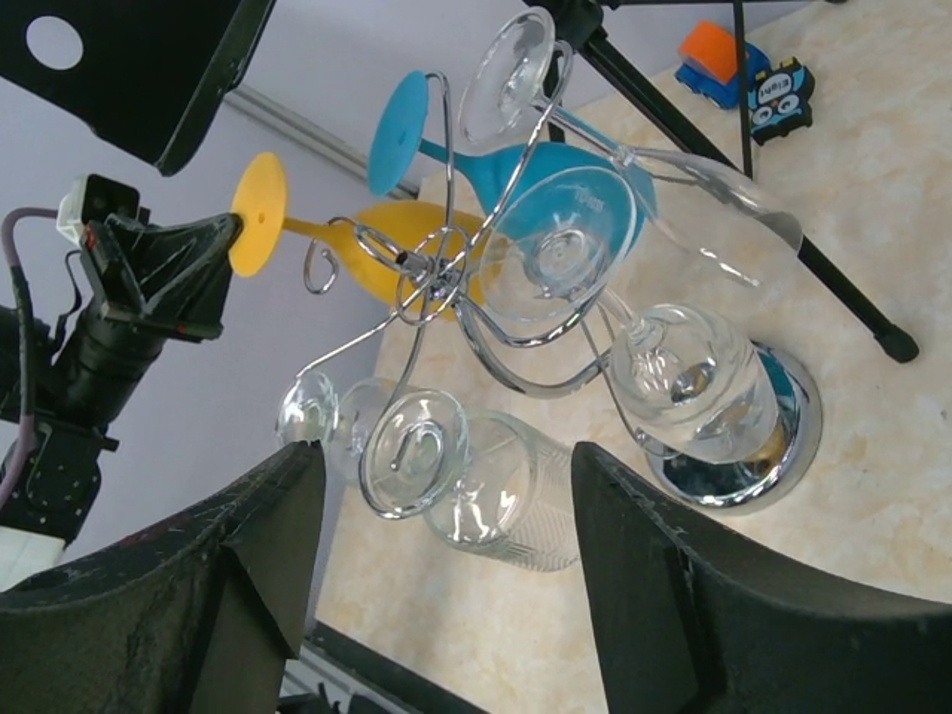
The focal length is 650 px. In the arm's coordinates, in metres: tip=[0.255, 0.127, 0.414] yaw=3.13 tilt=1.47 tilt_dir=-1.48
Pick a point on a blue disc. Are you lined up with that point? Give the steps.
Blue disc: pixel (396, 142)
Spot straight below the gripper: (947, 635)
Gap right in the picture ≈ -0.104 m
Gap up in the picture ≈ 0.244 m
Picture right, in the arm's axes = (cos(yaw), sin(yaw)) = (cos(3.13), sin(3.13)) = (-1.000, 0.012)
Picture up, in the arm's axes = (-sin(yaw), cos(yaw)) = (-0.012, -1.000)
Move = gap right × picture right + gap up × picture up = -0.104 × (-1.000, 0.012) + 0.244 × (-0.012, -1.000) = (0.101, -0.245) m
New position = tip + move = (0.255, 0.127) + (0.101, -0.245) = (0.356, -0.118) m
Length of the move = √(0.101² + (-0.245)²) = 0.265 m
Lined up (within 0.02 m)? 0.265 ≥ 0.02, so no
